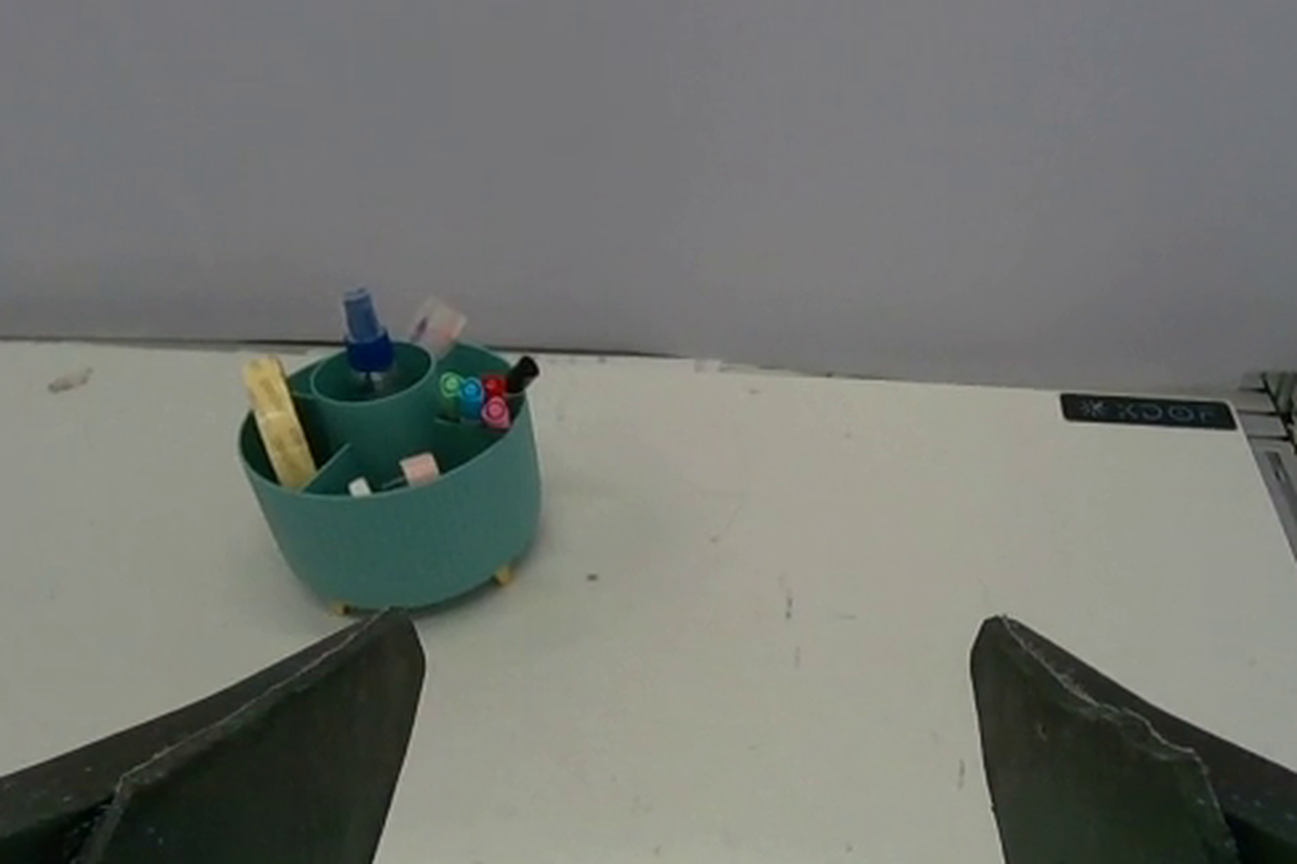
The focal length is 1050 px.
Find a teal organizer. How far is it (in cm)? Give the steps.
Location: (407, 546)
Endpoints: (258, 500), (536, 454)
Size in the image = √((536 - 258)² + (500 - 454)²) = 282 px
Physical size ≈ 13.8 cm
Depth = focal length · physical size / size in the image = 1050 · 13.8 / 282 = 51.4 cm
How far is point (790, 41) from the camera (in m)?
0.640
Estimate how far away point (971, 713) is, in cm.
50.1
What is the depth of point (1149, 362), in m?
0.748
